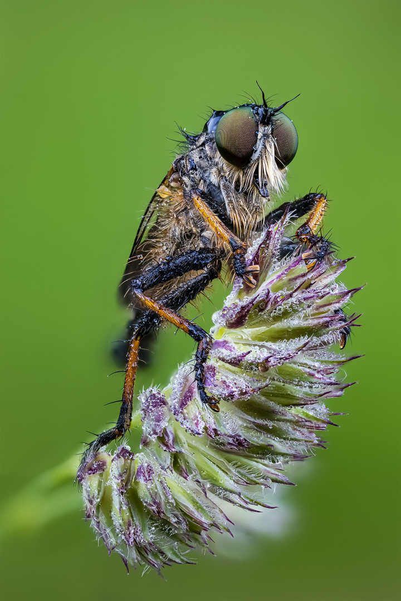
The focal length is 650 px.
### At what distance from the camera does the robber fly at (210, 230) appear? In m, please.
0.021 m

